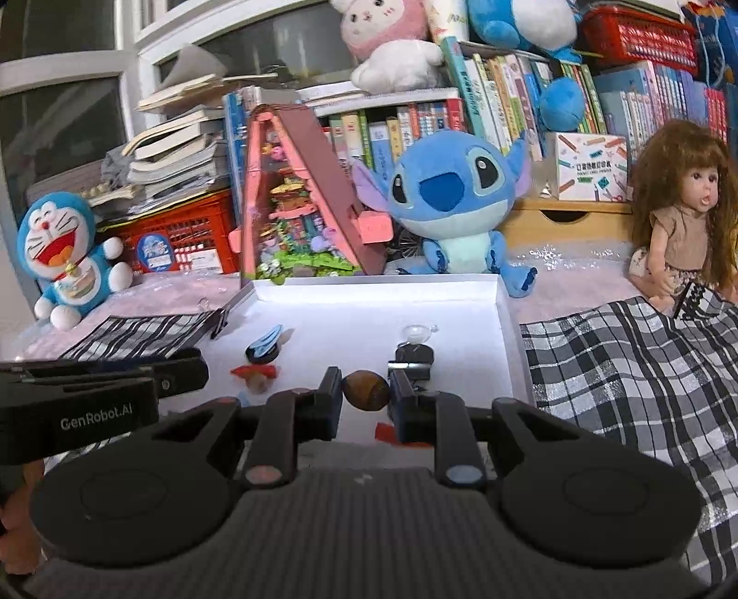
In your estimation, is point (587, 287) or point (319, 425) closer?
point (319, 425)

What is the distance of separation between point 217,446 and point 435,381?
0.219 meters

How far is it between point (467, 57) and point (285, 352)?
1.550 ft

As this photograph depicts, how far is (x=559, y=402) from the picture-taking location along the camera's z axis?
21.7cm

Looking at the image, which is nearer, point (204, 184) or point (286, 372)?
point (286, 372)

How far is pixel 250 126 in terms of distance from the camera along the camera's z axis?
333 mm

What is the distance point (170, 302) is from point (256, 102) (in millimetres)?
323

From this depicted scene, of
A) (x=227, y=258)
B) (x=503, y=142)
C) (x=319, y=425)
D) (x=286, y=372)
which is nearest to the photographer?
(x=319, y=425)

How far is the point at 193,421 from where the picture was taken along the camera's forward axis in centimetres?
7.4

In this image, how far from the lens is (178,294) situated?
1.588 ft

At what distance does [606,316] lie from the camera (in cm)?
27.1

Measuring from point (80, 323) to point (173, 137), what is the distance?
36.8 cm

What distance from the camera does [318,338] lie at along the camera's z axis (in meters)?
0.334

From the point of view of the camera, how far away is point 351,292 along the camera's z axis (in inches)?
15.25

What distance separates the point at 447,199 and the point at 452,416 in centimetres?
28.7

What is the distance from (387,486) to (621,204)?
1.680ft

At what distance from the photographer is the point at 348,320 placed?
0.357 metres

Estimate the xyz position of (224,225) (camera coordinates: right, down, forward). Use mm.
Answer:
(-218, -107, 498)

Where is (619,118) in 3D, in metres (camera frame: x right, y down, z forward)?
(0.370, -0.256, 0.349)

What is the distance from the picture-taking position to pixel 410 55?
0.423m

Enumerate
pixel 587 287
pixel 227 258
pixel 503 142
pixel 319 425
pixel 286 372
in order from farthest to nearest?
pixel 227 258 > pixel 503 142 > pixel 587 287 > pixel 286 372 > pixel 319 425

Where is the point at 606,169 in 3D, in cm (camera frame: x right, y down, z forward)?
(33.8, -17.5, 37.1)
